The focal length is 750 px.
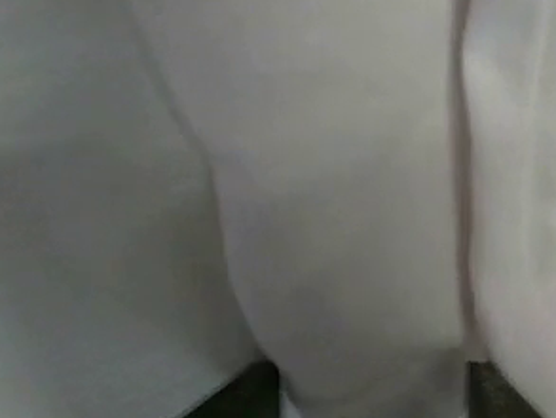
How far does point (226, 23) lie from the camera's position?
113mm

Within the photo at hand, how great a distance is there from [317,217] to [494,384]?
0.041 meters

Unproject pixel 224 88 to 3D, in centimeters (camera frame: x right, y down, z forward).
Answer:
(-0.7, -1.8, 11.7)

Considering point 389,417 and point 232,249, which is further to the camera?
point 389,417

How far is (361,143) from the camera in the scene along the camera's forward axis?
0.126m

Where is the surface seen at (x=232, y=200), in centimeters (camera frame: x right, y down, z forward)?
(-0.7, -0.1, 12.6)

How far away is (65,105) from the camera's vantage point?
0.114 m

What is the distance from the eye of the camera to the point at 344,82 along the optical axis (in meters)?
0.120

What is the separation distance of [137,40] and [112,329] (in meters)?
0.050

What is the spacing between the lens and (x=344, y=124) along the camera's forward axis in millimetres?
123

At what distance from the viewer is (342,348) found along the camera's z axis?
14.3 cm

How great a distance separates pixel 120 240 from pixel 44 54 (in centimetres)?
3.1

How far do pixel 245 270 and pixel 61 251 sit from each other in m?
0.030

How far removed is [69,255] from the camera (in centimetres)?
12.4

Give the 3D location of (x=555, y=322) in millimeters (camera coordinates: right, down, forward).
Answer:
(58, 23, 149)

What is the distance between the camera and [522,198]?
0.135m

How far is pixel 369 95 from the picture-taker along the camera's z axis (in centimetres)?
12.2

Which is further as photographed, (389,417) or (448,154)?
(389,417)

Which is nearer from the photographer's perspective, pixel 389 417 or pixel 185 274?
pixel 185 274

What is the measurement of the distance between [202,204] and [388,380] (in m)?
0.055
